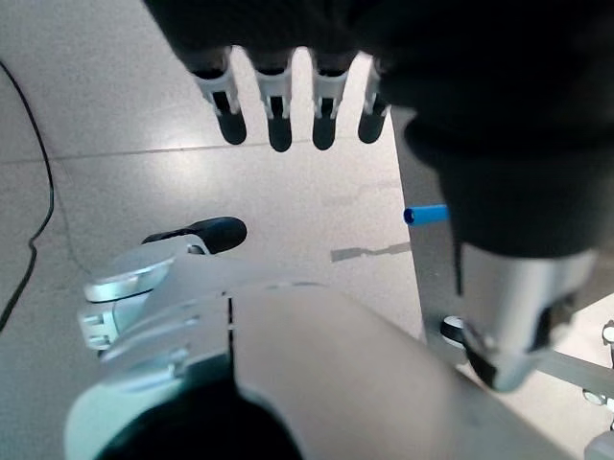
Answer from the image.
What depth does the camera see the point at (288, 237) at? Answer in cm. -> 67.7 centimeters
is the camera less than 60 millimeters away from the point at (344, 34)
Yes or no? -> no
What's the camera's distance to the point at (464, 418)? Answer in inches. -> 2.7 inches
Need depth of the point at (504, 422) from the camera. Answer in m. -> 0.070 meters
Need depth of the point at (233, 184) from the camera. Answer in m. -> 0.629 meters
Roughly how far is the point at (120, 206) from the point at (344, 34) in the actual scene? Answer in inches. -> 23.4 inches
